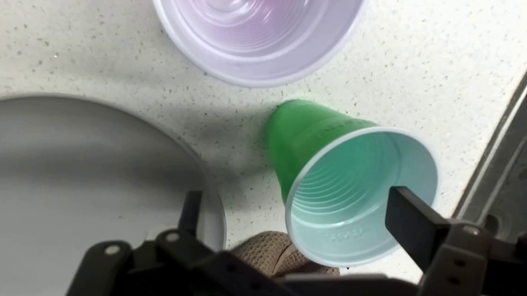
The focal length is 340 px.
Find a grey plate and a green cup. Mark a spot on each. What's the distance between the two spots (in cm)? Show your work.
Grey plate: at (62, 177), depth ≈ 27.6 cm
Green cup: at (341, 157), depth ≈ 24.7 cm
Offset in the image plane ≈ 21.8 cm
Depth offset = 27.6 - 24.7 = 2.9 cm
Straight-line distance = √(offset in the image plane² + depth offset²) = √(21.8² + 2.9²) = 22.0 cm
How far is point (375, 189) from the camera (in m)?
0.23
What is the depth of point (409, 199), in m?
0.14
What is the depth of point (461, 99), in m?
0.31
